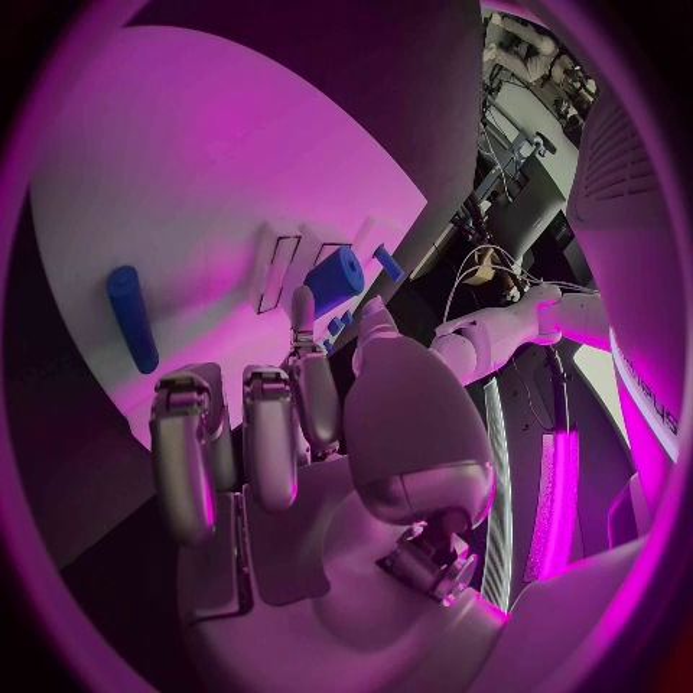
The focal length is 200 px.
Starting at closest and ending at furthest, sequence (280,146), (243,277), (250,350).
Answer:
1. (280,146)
2. (243,277)
3. (250,350)

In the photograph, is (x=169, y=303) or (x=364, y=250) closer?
(x=169, y=303)

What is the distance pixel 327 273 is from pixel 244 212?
5.9 centimetres

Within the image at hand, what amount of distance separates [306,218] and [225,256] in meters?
0.057

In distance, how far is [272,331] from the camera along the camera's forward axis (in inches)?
7.54

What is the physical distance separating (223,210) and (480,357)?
403 mm

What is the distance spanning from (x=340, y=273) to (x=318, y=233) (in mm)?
28

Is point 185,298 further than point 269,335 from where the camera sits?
No

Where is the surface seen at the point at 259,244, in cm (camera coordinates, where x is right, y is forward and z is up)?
(-5.0, 10.6, 4.8)

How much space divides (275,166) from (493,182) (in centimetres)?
144.7

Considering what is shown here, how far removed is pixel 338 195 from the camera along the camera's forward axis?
12.7 centimetres

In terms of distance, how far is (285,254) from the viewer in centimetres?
11.2

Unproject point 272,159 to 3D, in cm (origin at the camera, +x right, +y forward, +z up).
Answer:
(-3.4, 7.4, 7.1)

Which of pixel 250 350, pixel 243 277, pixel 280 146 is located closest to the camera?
pixel 280 146

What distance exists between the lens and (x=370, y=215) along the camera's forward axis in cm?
17.7

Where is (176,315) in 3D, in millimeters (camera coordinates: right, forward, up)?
(-94, 86, 13)

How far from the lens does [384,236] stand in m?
0.231

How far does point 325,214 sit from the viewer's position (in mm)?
132

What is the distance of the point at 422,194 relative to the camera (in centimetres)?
23.7

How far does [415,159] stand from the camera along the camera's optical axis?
16.0 cm

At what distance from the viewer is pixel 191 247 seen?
7.1 centimetres

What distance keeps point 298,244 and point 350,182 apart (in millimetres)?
57

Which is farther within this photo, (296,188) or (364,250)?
(364,250)
